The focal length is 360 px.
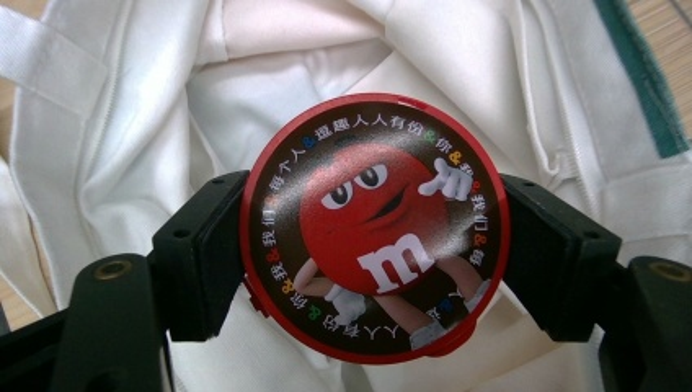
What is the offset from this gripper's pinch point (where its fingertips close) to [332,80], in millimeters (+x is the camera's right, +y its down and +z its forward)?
(-18, -78, 103)

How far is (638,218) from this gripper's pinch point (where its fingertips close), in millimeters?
87

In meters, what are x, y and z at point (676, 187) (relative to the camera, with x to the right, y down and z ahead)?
(0.101, -0.003, 0.108)

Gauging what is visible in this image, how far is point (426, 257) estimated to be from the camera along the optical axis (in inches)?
3.14

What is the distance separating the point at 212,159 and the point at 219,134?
0.020m

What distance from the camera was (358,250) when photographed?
80 mm

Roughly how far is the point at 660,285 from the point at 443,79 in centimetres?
14.2

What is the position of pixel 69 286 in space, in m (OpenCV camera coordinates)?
(-0.096, 0.031, 0.122)

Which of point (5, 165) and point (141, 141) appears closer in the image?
point (141, 141)

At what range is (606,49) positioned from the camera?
0.133m

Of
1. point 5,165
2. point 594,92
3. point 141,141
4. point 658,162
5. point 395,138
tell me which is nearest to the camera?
point 395,138

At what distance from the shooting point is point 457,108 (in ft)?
0.649

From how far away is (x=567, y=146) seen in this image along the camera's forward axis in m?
0.141

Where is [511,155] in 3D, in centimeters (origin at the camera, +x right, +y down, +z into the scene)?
(8.8, -2.2, 18.9)

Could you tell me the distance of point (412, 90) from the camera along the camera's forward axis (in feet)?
0.678

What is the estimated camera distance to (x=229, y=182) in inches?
3.58

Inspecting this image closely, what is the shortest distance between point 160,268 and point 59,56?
117mm

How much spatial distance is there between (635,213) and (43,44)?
21.5 centimetres

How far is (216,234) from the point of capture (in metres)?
0.073

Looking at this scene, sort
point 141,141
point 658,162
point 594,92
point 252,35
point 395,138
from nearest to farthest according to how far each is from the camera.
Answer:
point 395,138, point 658,162, point 594,92, point 141,141, point 252,35

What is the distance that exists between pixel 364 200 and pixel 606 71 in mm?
118

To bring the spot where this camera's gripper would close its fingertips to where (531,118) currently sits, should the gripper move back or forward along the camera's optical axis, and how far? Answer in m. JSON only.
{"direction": "forward", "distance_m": 0.042}

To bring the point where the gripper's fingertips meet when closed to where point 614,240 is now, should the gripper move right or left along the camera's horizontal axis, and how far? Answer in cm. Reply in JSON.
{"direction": "right", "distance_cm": 4.2}

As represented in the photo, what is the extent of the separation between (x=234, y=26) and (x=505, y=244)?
0.181m

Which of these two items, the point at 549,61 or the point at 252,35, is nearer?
the point at 549,61

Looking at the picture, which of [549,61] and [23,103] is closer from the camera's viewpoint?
[23,103]

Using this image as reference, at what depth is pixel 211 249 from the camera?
0.071m
